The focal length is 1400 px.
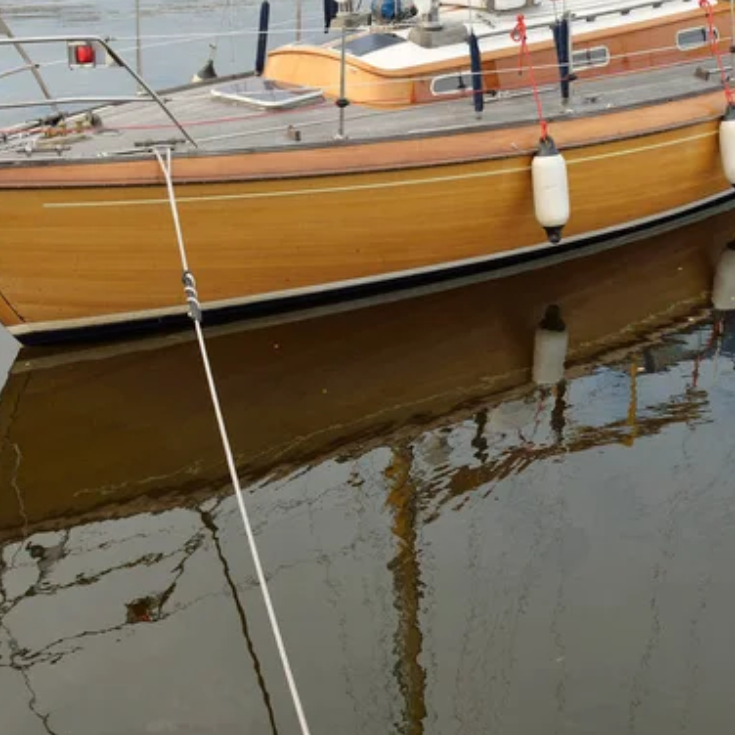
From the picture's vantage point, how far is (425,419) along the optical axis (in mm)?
11444

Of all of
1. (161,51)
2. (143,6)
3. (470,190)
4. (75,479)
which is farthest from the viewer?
(143,6)

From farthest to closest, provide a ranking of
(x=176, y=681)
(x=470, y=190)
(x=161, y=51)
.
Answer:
(x=161, y=51)
(x=470, y=190)
(x=176, y=681)

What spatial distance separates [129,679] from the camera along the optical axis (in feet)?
27.4

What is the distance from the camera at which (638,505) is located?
33.0 feet

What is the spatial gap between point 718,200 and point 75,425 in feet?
25.4

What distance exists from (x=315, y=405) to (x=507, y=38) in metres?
4.65

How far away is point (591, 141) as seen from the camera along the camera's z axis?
1323cm

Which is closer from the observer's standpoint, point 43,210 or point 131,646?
point 131,646

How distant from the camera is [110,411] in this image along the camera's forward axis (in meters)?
11.6

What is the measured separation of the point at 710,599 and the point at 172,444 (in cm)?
437

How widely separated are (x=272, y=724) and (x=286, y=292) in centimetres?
541

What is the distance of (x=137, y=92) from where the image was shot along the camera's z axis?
17.4 meters

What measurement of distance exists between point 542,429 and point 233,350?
2.90m

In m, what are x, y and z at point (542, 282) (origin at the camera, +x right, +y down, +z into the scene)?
(1.71, -0.83, 13.74)

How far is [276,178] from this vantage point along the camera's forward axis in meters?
11.7

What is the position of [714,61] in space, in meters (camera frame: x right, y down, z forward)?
(3.82, -3.37, 15.50)

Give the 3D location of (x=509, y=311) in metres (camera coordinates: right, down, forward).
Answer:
(1.33, -0.52, 13.20)

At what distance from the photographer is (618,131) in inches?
528

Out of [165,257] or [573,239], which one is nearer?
[165,257]

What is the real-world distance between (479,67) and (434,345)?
2.77 meters

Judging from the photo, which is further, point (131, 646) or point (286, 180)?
point (286, 180)

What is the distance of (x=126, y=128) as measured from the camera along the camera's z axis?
12.5m
